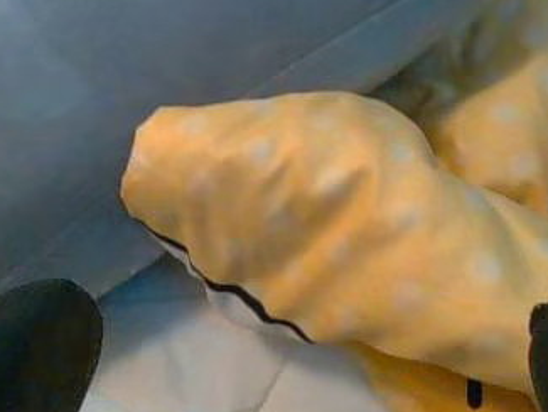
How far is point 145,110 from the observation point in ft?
0.901

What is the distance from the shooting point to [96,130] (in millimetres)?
273

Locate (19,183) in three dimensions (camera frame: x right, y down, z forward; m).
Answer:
(-0.100, -0.008, 0.272)

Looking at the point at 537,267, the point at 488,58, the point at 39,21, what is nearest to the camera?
the point at 537,267

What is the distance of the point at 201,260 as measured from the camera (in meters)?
0.277

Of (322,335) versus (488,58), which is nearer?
(322,335)

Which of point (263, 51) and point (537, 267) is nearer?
point (537, 267)

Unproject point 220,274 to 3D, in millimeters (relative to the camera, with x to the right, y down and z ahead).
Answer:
(-22, 28, 276)

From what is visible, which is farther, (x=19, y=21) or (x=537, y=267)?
(x=19, y=21)

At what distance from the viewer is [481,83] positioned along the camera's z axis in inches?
13.24

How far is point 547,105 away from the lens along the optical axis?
32.2 cm

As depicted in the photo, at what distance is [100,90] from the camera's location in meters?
0.272

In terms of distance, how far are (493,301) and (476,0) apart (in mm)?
143

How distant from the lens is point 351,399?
323mm

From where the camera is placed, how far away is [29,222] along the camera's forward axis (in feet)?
0.913

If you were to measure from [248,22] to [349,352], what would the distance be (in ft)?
0.505

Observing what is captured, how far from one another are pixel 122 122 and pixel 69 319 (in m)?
0.192

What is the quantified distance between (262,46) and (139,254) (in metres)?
0.109

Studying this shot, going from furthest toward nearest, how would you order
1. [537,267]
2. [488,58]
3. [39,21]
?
[488,58]
[39,21]
[537,267]

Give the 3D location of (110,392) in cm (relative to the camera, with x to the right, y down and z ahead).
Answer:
(-8.3, 9.5, 34.3)

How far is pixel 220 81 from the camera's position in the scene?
27.7cm

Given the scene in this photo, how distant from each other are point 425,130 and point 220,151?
0.425ft

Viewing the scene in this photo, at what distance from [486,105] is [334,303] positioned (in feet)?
0.453
